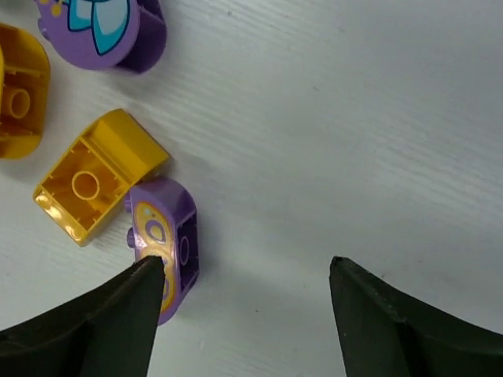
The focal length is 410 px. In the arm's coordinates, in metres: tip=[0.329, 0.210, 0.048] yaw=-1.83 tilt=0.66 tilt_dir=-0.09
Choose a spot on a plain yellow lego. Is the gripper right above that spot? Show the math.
Plain yellow lego: pixel (114, 153)
Going straight down, the gripper lands at: (259, 233)
Gap right in the picture ≈ -0.059 m
Gap up in the picture ≈ 0.039 m
Picture right, in the arm's axes = (cos(yaw), sin(yaw)) = (cos(-1.83), sin(-1.83)) = (-0.256, -0.967)
Picture up, in the arm's axes = (-sin(yaw), cos(yaw)) = (0.967, -0.256)
Move = gap right × picture right + gap up × picture up = -0.059 × (-0.256, -0.967) + 0.039 × (0.967, -0.256) = (0.053, 0.047) m
Target = tip + move = (0.329, 0.210) + (0.053, 0.047) = (0.382, 0.257) m
Length of the move = √(0.053² + 0.047²) = 0.071 m
Lined up (within 0.02 m)? 0.071 ≥ 0.02, so no
